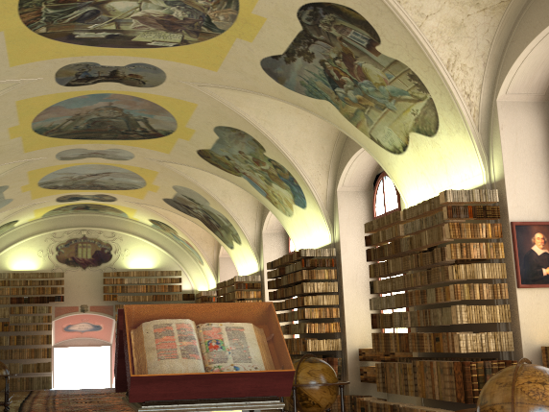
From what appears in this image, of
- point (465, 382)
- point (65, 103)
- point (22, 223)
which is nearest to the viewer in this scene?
point (465, 382)

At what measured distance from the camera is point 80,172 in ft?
93.3

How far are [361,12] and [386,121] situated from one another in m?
3.00

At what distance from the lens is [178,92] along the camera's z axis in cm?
1939

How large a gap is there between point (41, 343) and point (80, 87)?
1879cm

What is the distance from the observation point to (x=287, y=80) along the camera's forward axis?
1682 cm

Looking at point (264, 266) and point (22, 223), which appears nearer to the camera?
point (264, 266)

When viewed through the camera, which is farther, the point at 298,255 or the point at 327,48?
the point at 298,255

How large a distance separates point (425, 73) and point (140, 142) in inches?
485

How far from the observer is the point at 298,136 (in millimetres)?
20332

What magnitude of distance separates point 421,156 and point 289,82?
10.2 feet

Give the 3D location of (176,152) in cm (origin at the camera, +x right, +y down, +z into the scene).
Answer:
(-287, -157, 2464)

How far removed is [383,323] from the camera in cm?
1577

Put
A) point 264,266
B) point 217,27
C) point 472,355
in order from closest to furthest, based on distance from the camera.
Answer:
point 472,355 → point 217,27 → point 264,266

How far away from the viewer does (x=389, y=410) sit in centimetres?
1459

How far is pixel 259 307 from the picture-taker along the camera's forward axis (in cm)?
711

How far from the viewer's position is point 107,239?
3722 centimetres

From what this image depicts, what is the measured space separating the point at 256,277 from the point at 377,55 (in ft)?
49.8

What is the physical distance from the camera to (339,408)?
19.9 m

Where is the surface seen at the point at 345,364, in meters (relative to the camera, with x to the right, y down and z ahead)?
(1.65, 3.76, 20.69)

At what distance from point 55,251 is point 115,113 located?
16645 mm

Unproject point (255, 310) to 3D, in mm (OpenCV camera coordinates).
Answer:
(-159, 859, 7071)

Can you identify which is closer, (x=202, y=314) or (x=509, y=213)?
(x=202, y=314)
